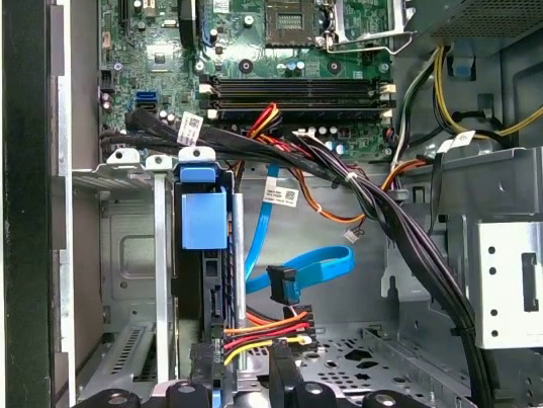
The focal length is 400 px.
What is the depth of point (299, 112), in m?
0.31
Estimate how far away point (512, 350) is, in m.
0.21
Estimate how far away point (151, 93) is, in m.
0.32
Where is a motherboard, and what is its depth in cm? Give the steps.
Position in the image: (217, 36)
Endpoints: (100, 58), (390, 58)
Apparent size = 390 - 100 = 290 px
True size ≈ 24.3 cm
Distance = focal length × true size / apparent size = 400 × 24.3 / 290 = 33.5 cm
